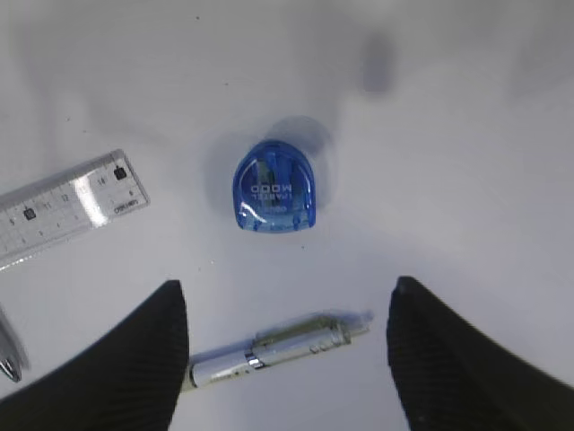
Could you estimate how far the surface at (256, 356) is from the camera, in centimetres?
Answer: 22.5 cm.
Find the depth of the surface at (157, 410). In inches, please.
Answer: 3.8 in.
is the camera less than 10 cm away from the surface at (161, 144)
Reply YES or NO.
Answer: NO.
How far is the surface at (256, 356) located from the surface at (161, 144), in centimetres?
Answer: 11.6 cm.
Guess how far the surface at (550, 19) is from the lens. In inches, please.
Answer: 7.0 in.
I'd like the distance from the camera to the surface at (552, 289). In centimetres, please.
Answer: 21.0 cm.
